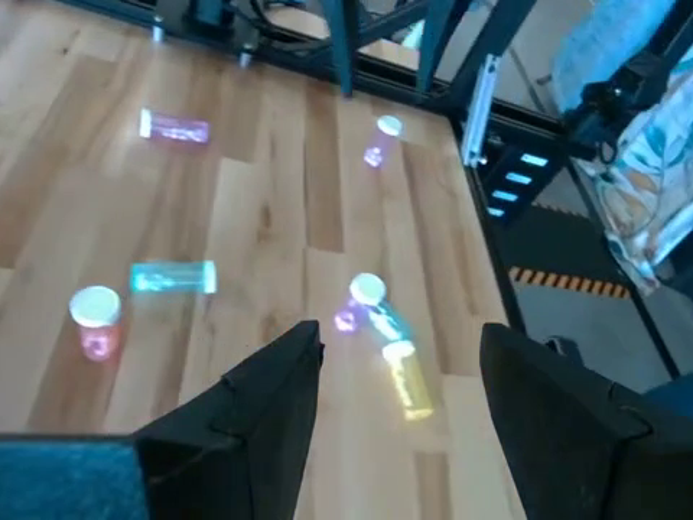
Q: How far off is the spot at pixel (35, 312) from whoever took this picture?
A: approx. 34.4 cm
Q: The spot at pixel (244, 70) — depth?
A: approx. 61.0 cm
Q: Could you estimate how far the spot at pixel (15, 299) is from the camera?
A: approx. 34.5 cm
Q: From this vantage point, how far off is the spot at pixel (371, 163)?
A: approx. 58.3 cm
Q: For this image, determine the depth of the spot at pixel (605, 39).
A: approx. 270.0 cm
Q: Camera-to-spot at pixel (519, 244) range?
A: approx. 204.5 cm
